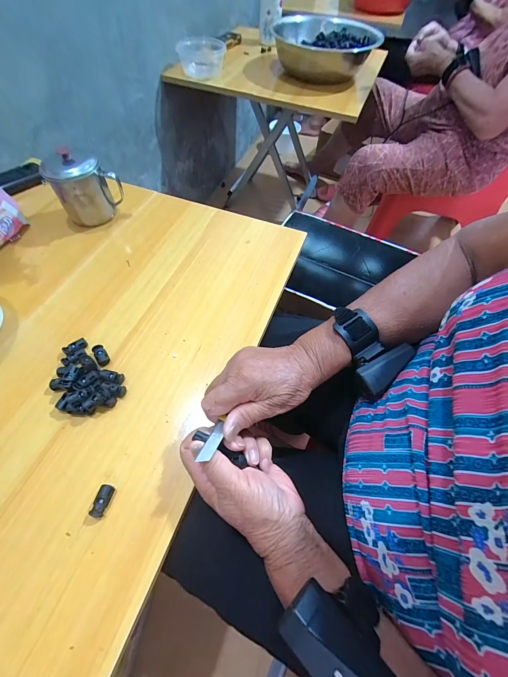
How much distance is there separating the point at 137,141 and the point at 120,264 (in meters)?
0.591

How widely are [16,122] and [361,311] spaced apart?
0.722 metres

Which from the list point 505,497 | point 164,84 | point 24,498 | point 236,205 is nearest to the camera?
point 505,497

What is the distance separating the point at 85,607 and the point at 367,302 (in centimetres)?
37.8

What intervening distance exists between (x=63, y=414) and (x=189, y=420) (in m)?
0.140

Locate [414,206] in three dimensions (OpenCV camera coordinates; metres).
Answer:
(0.580, -0.477, 1.027)

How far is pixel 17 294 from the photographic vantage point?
40.0 cm

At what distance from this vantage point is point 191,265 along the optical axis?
44.0 centimetres

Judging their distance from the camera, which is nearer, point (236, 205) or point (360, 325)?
point (360, 325)

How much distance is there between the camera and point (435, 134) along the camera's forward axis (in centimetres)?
84.5

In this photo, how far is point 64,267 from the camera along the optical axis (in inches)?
16.81

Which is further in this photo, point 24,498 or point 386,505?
point 24,498

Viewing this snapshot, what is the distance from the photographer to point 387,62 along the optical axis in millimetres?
1091

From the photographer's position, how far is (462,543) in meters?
0.150

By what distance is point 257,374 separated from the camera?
0.269m

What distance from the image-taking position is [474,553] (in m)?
0.145

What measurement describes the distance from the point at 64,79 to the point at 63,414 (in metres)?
0.684

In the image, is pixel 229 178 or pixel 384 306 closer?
pixel 384 306

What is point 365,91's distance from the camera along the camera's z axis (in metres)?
0.844

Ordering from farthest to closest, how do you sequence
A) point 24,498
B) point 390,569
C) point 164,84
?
point 164,84
point 24,498
point 390,569

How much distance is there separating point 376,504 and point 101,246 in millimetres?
496

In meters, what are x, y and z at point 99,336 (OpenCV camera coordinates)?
(-0.199, -0.003, 0.367)

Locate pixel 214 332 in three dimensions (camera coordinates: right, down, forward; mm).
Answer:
(-52, -8, 380)
